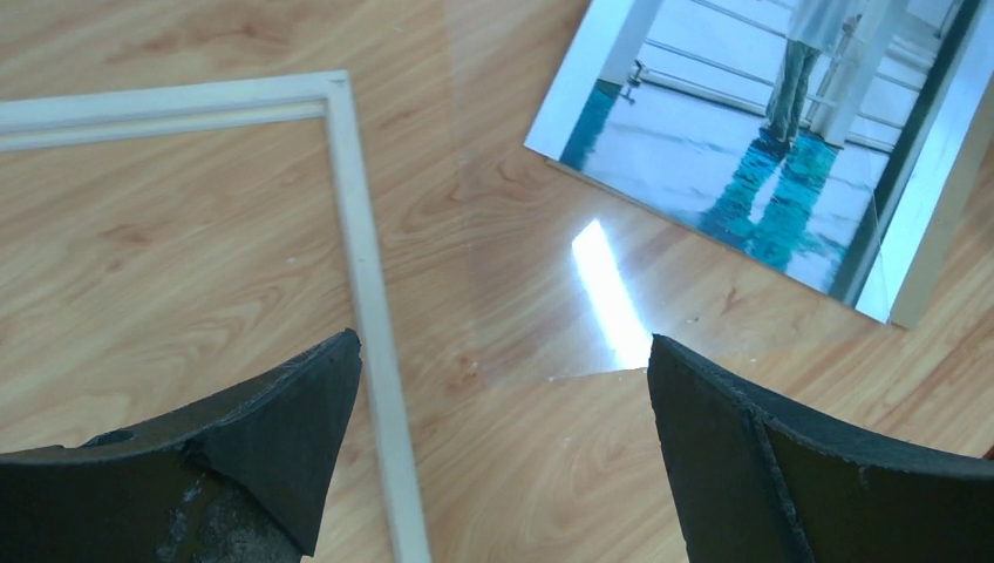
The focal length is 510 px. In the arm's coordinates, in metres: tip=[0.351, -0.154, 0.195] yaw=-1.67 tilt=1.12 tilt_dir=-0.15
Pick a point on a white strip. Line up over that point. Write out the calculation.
White strip: pixel (402, 492)
Going straight down, the gripper lands at: (471, 377)
Error right in the image ≈ -0.039 m
Error up in the image ≈ -0.070 m
Image right, in the arm's axes = (cos(yaw), sin(yaw)) = (cos(-1.67), sin(-1.67)) = (-0.099, -0.995)
Image up, in the arm's axes = (-sin(yaw), cos(yaw)) = (0.995, -0.099)
Move = error right · image right + error up · image up = -0.039 · (-0.099, -0.995) + (-0.070) · (0.995, -0.099) = (-0.066, 0.046) m
Goal = tip + move = (0.351, -0.154) + (-0.066, 0.046) = (0.285, -0.108) m
Length of the move = √((-0.066)² + 0.046²) = 0.080 m
Lined up to begin with (within 0.02 m)? 0.080 ≥ 0.02, so no
